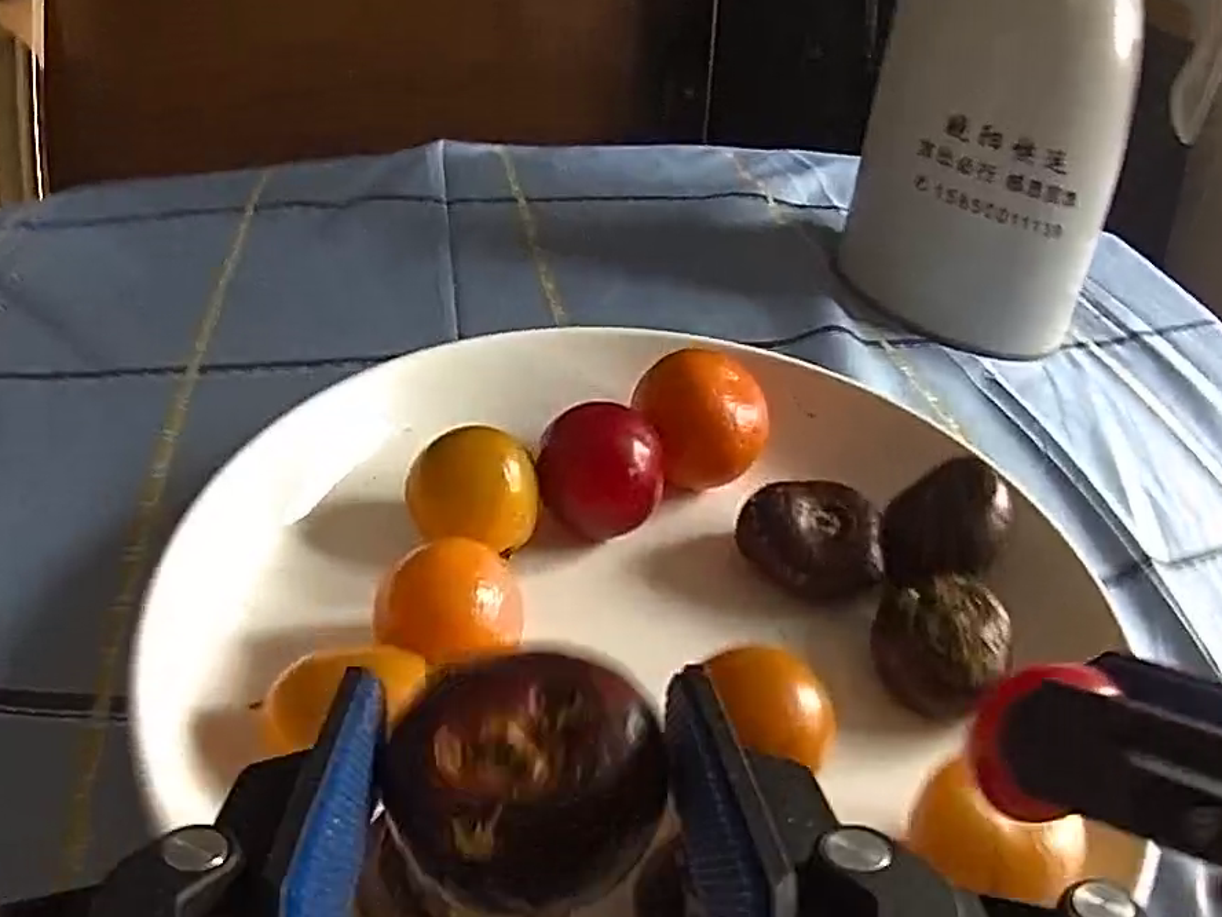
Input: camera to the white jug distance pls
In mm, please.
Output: Roughly 310 mm.
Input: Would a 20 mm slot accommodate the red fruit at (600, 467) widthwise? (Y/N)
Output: N.
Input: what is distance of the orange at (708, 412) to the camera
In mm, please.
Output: Roughly 249 mm.
